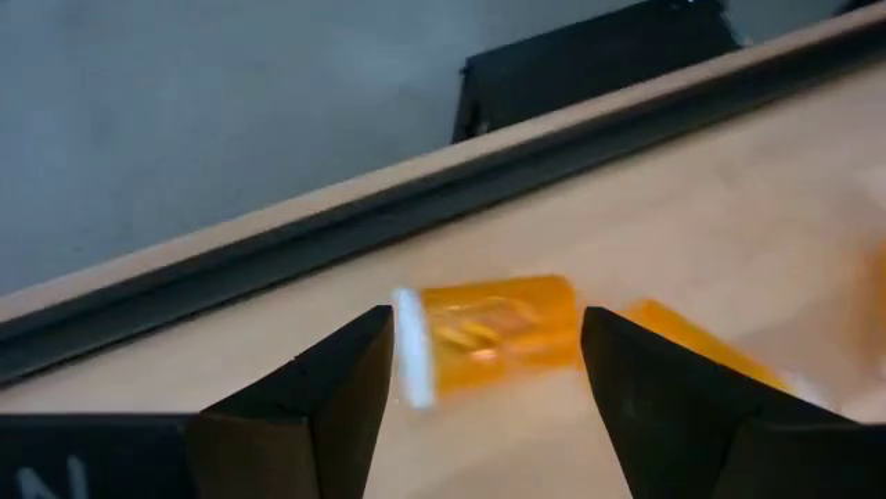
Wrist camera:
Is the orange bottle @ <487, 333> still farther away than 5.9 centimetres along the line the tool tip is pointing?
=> no
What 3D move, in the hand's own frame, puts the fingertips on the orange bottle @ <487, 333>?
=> 0.4 centimetres to the right, then 2.4 centimetres down, then 4.1 centimetres forward
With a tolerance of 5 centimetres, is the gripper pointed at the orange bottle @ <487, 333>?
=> yes
